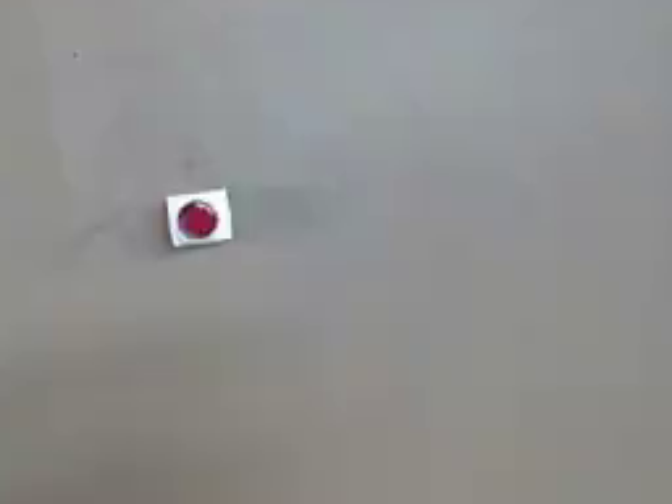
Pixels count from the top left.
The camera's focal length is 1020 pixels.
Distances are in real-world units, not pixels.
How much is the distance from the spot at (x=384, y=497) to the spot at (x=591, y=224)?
Around 228 millimetres.

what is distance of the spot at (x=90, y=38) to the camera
Around 644 millimetres.

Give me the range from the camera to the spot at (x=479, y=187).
Around 678 millimetres.

